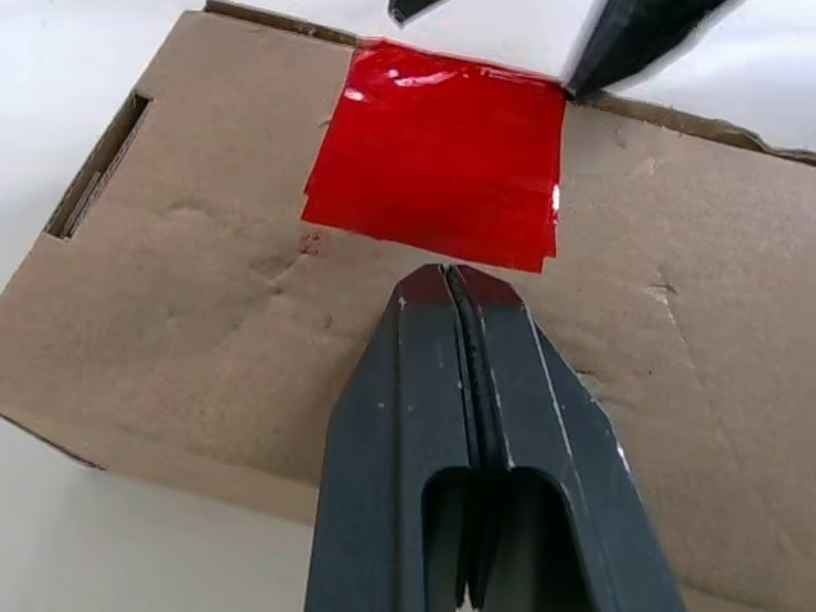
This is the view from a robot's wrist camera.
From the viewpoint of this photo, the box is 9 cm away.
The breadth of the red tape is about 4 cm.
